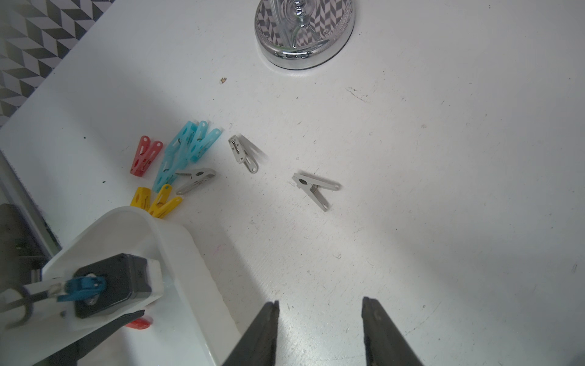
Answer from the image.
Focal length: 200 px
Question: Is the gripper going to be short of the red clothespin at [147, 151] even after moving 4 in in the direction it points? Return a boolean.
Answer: true

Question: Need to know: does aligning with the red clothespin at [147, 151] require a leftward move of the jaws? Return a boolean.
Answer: true

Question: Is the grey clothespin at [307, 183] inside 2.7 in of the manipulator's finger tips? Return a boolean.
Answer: false

